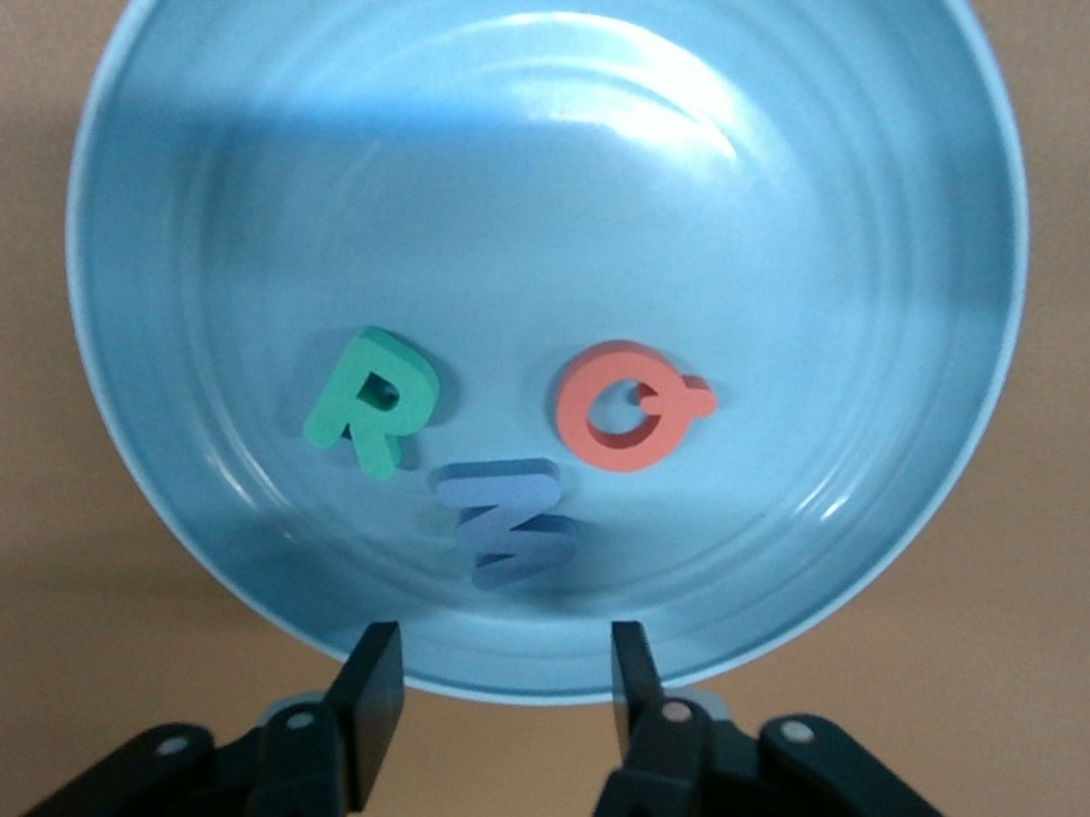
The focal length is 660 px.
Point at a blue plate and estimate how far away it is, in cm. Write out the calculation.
Pixel: (205, 172)
Edges: (80, 352), (1012, 352)
Apparent span = 1012 - 80 = 932 px
Physical span ≈ 19.4 cm
Distance from the camera = focal length * physical span / apparent span = 660 * 19.4 / 932 = 13.7 cm
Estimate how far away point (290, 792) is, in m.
0.09
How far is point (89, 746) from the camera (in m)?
0.22
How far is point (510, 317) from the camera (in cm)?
15.7
